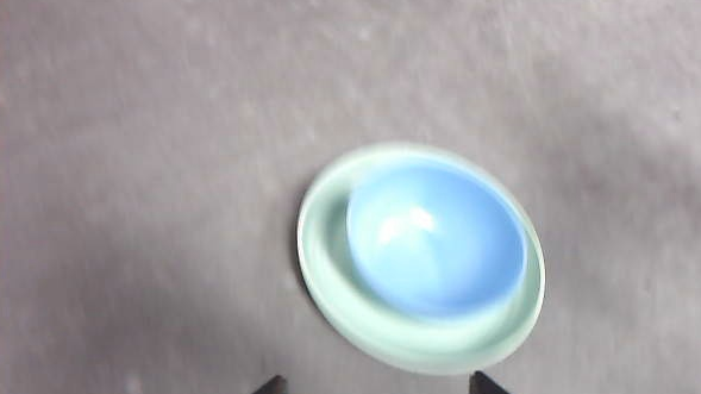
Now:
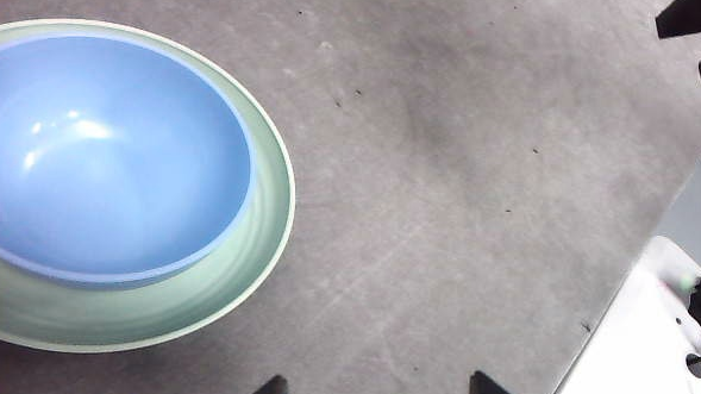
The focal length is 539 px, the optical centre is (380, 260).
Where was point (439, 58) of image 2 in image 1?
[553, 196]
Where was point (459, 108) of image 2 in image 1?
[571, 244]
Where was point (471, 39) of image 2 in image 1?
[586, 174]
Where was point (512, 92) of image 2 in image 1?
[626, 225]
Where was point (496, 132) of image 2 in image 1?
[608, 267]
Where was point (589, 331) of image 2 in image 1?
out of view
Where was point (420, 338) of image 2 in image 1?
out of view
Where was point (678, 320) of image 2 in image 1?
out of view
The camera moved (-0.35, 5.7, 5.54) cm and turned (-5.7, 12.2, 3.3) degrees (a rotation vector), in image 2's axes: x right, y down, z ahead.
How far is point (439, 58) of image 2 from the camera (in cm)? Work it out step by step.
Match in image 1: (553, 196)
Lens distortion: small
Without the rotation = (553, 196) rotated by (5.7, -12.2, -3.3) degrees = (429, 138)
Disparity in y = 138 - 58 = 80 px
Pixels from centre = 138 - 260 = -122 px
Depth = (focal length × move down - pixels from centre × move ahead) / disparity = (539 × 5.7 - (-122) × 5.54) / 80 = (3072.3 - (-675.88)) / 80 = 3748.18 / 80 = 46.9 cm
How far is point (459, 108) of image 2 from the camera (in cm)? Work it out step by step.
Match in image 1: (571, 244)
Lens distortion: small
Without the rotation = (571, 244) rotated by (5.7, -12.2, -3.3) degrees = (448, 185)
Disparity in y = 185 - 108 = 77 px
Pixels from centre = 185 - 260 = -75 px
Depth = (focal length × move down - pixels from centre × move ahead) / disparity = (539 × 5.7 - (-75) × 5.54) / 77 = (3072.3 - (-415.5)) / 77 = 3487.8 / 77 = 45.3 cm
